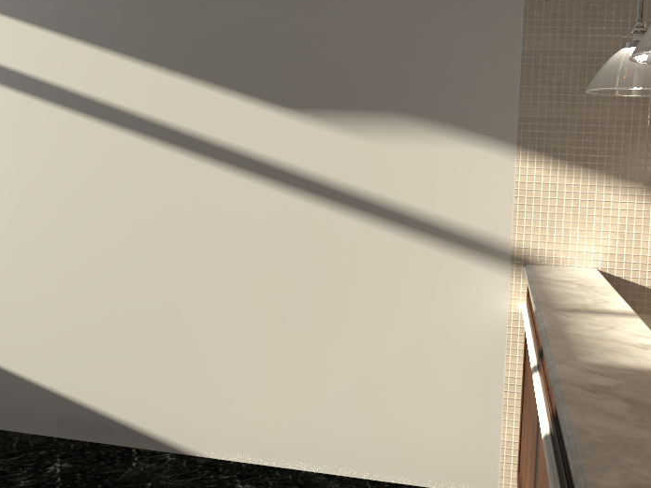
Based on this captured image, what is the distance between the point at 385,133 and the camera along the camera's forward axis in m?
3.89

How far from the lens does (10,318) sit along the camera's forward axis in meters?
4.40

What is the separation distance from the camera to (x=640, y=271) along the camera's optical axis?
3.72m

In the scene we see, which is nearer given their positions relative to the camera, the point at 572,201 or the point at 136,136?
the point at 572,201

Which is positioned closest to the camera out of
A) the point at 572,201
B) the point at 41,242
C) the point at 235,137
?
the point at 572,201

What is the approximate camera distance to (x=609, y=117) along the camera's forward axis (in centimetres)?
368

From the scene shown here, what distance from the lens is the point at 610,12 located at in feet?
11.9

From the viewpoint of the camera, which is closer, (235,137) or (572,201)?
(572,201)

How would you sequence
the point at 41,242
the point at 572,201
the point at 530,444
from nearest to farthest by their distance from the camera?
the point at 530,444 → the point at 572,201 → the point at 41,242

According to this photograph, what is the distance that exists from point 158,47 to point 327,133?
975 millimetres

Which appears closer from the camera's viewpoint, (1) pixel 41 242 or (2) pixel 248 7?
(2) pixel 248 7

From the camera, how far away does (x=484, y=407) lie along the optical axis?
12.9 feet

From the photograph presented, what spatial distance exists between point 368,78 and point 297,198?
0.67 meters

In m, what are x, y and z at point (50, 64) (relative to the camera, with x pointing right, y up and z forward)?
(-1.43, 0.94, 4.20)

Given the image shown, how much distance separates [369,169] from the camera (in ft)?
12.9

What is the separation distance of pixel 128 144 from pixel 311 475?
1875 mm

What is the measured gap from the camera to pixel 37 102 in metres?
4.24

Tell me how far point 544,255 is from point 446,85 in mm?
897

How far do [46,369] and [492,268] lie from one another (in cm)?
237

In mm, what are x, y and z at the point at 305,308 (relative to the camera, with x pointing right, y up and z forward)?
(-99, -315, 4057)

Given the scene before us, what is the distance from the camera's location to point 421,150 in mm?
3865

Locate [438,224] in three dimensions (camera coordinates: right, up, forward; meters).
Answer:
(0.53, 0.09, 3.89)

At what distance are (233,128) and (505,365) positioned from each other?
1714 mm
